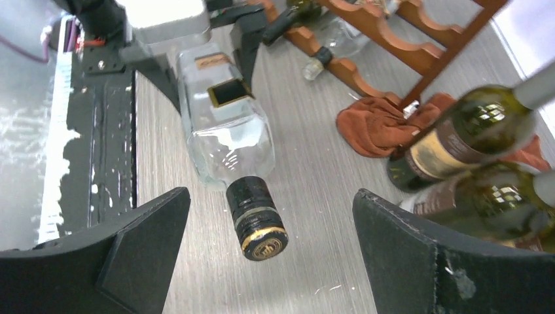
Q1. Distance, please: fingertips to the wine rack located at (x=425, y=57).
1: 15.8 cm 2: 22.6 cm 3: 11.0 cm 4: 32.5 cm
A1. 4

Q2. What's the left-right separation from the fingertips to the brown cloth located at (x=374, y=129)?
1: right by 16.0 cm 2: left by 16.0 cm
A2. 1

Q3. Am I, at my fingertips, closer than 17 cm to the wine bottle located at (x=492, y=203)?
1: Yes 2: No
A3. 2

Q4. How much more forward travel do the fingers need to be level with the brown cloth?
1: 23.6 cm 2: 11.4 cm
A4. 1

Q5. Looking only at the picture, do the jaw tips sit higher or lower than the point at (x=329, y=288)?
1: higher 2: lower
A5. 1

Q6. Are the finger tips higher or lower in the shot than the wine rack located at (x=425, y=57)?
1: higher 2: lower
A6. 2

